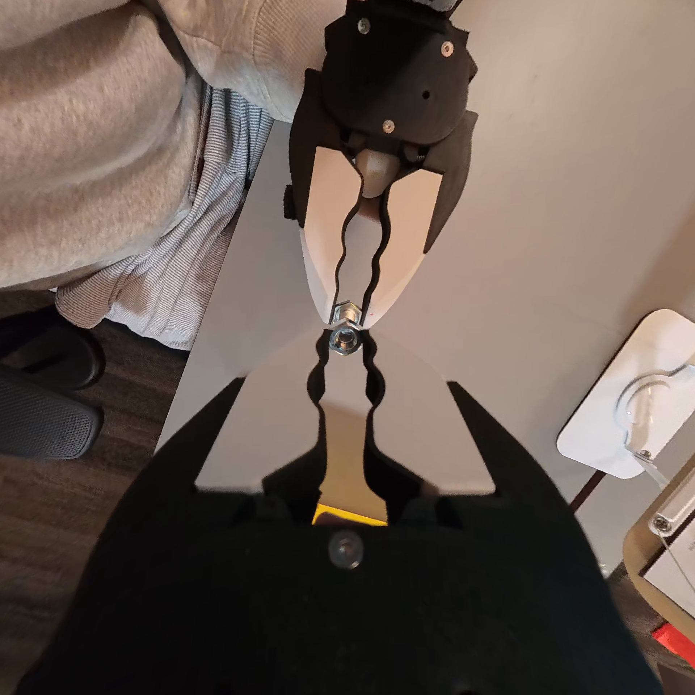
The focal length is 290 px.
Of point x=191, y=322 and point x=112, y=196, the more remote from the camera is point x=191, y=322.
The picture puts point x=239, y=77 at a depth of 23.0cm.
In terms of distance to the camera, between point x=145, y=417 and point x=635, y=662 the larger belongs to point x=145, y=417.
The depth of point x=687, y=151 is 31.1cm.
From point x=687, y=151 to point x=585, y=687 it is 49.8cm.
